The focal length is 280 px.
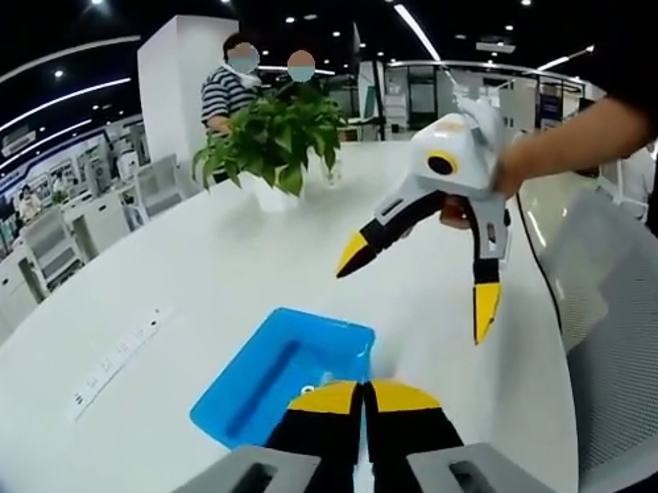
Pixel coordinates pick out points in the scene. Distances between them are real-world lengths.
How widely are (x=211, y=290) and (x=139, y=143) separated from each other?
516.8cm

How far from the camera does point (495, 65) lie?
4.128 m

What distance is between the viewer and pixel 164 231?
30.88 inches

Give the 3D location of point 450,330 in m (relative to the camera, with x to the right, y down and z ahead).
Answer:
(0.148, 0.104, 0.310)

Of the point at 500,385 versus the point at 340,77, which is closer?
the point at 500,385

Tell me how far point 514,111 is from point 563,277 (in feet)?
19.562

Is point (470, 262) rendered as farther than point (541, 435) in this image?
Yes

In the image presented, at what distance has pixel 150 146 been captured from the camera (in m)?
2.846

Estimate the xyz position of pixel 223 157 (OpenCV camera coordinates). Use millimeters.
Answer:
(-252, -209, 602)

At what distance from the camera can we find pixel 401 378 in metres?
0.263

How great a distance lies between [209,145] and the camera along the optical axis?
0.627 m

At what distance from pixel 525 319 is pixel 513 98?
6109mm

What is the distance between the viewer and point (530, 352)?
0.805 feet

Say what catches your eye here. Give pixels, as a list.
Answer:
- grey mesh chair (633, 335)

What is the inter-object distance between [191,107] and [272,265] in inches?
115.68

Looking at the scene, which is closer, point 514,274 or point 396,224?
point 396,224

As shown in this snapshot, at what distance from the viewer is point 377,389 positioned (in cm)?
9.8

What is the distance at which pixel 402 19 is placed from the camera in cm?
332.4
